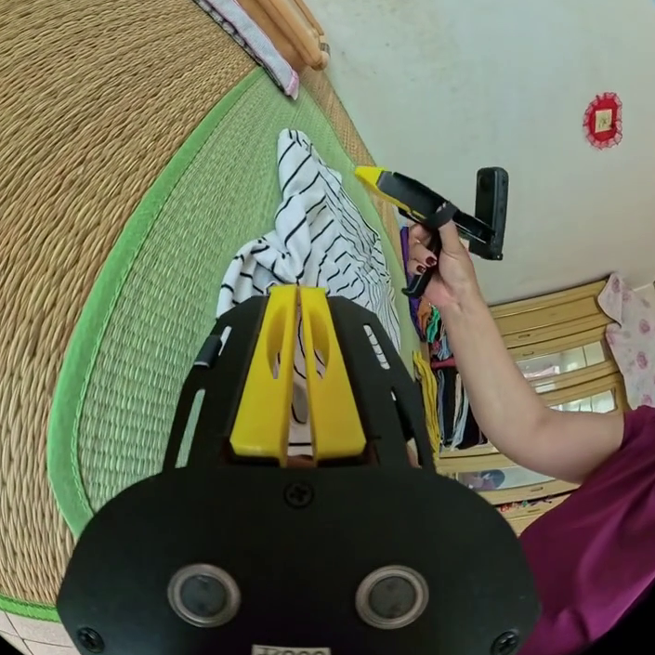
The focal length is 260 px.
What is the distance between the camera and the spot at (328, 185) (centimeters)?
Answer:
45.5 cm
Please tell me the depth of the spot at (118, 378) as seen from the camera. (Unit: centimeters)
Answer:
11.3 cm
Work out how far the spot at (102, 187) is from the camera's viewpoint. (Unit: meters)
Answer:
0.106 m
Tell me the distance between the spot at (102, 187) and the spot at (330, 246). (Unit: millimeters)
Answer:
327 mm
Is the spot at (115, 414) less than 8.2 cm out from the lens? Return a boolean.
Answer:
false
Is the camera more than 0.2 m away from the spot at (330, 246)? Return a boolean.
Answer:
true
